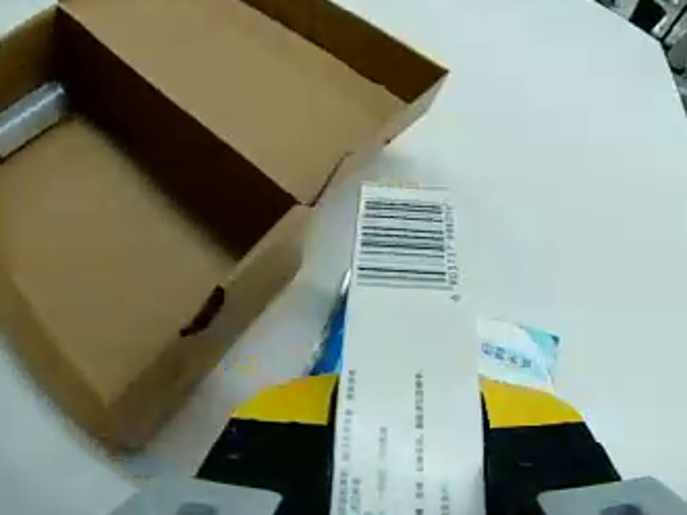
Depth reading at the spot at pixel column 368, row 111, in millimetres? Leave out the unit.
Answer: 293
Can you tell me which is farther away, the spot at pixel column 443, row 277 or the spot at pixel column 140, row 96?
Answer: spot at pixel column 140, row 96
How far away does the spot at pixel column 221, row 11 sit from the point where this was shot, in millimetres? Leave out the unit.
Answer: 320
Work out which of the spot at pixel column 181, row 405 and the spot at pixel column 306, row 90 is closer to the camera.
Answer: spot at pixel column 181, row 405
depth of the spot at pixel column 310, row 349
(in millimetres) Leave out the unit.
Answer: 281
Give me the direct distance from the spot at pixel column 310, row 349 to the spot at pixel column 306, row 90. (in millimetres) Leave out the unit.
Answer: 175
